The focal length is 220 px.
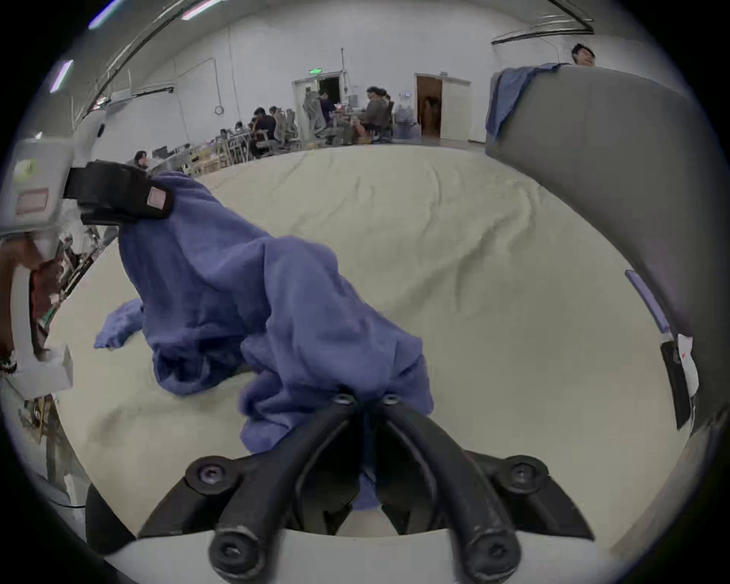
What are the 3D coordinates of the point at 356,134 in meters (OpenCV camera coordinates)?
(-0.149, -2.903, 3.309)

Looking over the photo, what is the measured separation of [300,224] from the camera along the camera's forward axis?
34.8 centimetres

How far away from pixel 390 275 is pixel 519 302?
159mm

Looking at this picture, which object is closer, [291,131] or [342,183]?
[342,183]

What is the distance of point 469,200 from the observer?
15.86 inches

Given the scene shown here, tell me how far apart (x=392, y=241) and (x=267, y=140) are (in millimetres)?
4877

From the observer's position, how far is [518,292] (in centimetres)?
22.1

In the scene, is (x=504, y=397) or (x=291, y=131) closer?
(x=504, y=397)

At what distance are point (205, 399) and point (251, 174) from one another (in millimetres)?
867

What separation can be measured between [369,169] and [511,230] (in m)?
0.44

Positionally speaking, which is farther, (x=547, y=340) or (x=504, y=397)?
(x=547, y=340)

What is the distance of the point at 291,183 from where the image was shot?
0.53 m

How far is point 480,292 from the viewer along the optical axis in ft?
0.73

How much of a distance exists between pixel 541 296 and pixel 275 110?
18.876 ft

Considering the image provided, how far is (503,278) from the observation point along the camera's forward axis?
0.24m

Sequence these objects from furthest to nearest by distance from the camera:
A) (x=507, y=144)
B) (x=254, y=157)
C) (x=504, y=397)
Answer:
1. (x=254, y=157)
2. (x=507, y=144)
3. (x=504, y=397)

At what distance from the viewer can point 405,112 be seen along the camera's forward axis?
183.46 inches

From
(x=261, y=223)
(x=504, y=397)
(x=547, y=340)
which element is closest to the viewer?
(x=504, y=397)

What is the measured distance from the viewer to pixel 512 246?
0.29 meters

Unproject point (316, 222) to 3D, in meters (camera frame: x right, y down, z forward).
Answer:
(-0.083, -0.119, 0.350)

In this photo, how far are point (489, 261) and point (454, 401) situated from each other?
19.7 cm

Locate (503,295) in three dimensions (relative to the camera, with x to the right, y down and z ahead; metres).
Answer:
(0.163, 0.004, 0.220)

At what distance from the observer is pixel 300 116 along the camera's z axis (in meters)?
4.93
